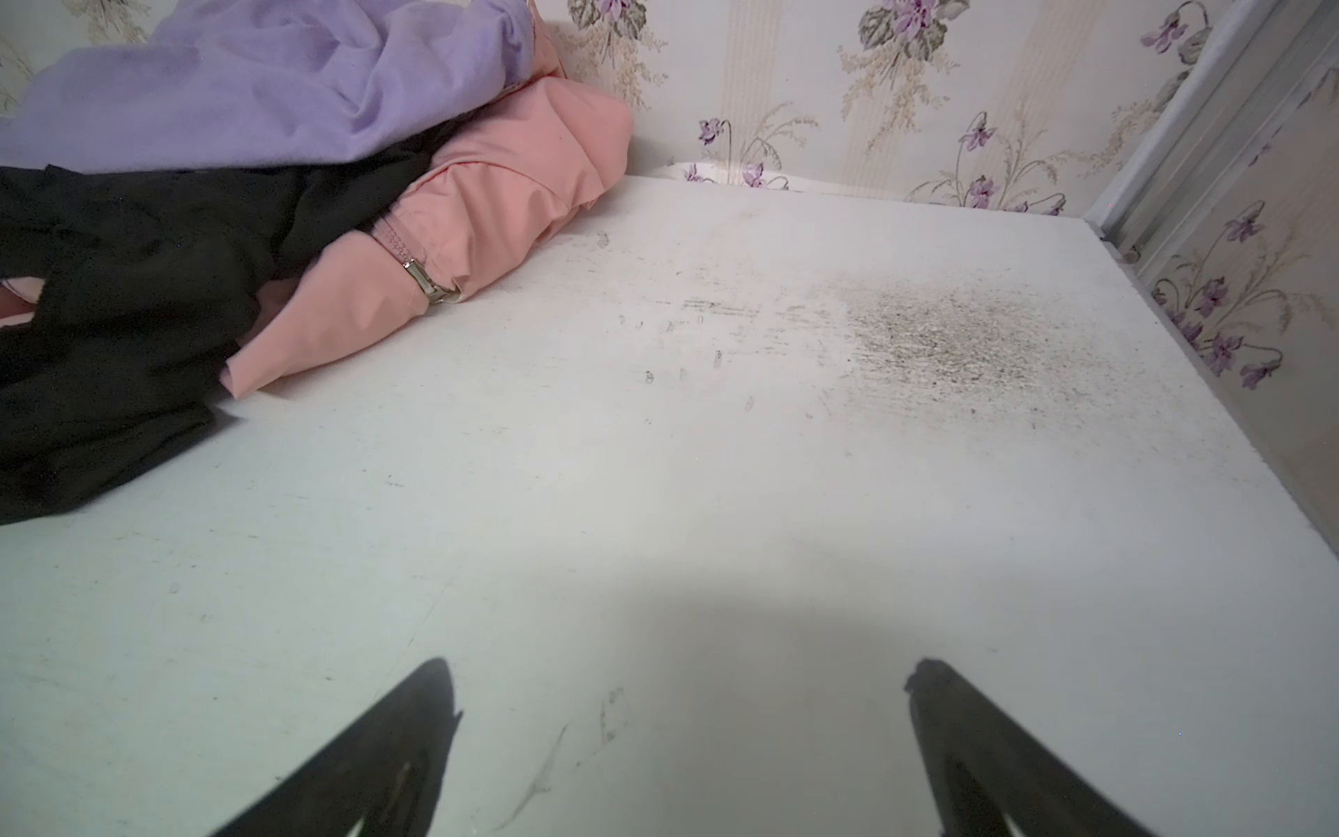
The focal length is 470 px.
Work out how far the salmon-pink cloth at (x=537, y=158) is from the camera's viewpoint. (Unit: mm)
281
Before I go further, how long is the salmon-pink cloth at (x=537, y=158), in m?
0.264
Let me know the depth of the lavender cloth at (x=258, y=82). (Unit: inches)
9.4
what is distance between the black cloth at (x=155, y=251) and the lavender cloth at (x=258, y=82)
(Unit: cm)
10.0
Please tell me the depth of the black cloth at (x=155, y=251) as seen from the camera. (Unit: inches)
8.0
